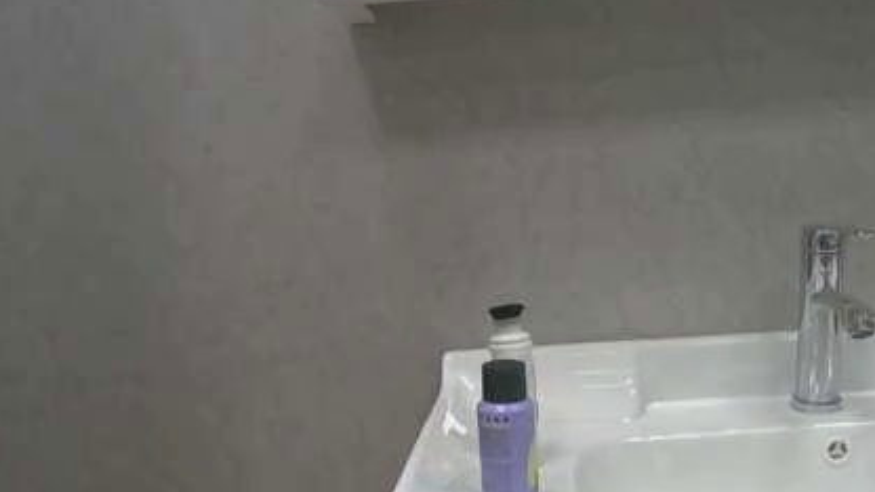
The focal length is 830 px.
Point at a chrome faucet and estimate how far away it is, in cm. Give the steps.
Location: (829, 314)
Endpoints: (831, 408), (844, 228)
Size in the image = sqrt((844 - 831)^2 + (408 - 228)^2) = 180 px
True size ≈ 18.4 cm
Distance = focal length * true size / size in the image = 830 * 18.4 / 180 = 84.8 cm
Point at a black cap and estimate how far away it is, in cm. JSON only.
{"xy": [503, 377], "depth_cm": 61.1}
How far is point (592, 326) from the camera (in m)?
0.919
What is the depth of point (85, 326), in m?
0.958
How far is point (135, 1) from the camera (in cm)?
87.9
